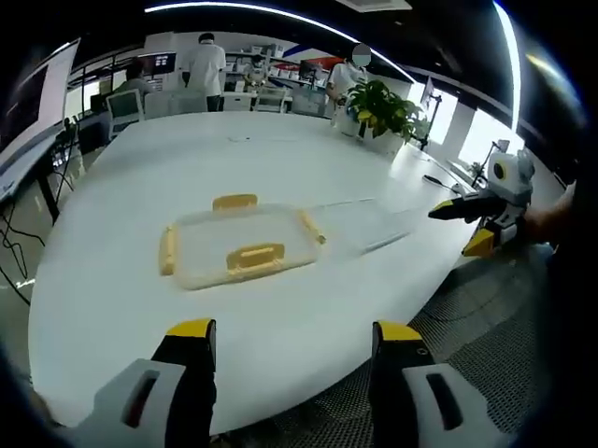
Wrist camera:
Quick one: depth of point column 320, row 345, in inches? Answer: 6.3 in
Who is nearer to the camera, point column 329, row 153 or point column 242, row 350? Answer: point column 242, row 350
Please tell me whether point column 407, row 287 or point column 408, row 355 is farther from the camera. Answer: point column 407, row 287
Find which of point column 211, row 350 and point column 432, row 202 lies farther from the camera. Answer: point column 432, row 202
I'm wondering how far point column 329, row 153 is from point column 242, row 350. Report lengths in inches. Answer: 22.8 in
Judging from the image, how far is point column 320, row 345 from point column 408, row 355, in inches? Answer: 4.3 in
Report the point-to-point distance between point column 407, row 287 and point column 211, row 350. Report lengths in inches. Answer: 9.8 in
